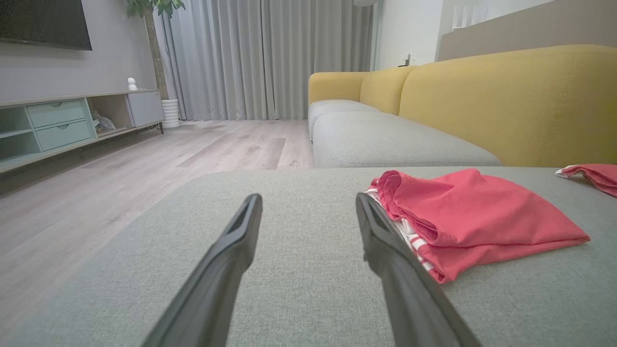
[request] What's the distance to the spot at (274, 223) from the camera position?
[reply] 31 centimeters
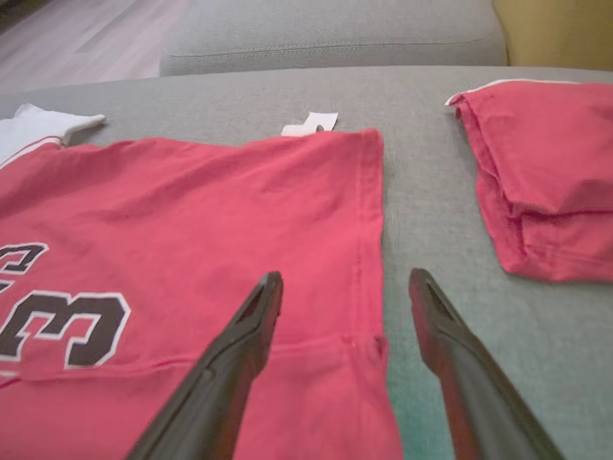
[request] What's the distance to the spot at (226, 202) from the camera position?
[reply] 21 centimeters
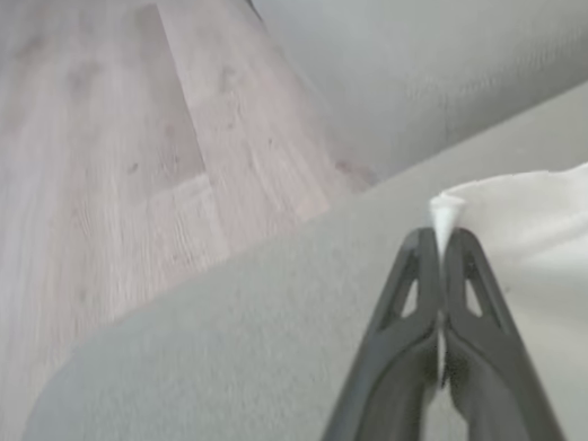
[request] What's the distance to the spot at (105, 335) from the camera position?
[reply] 42 centimeters
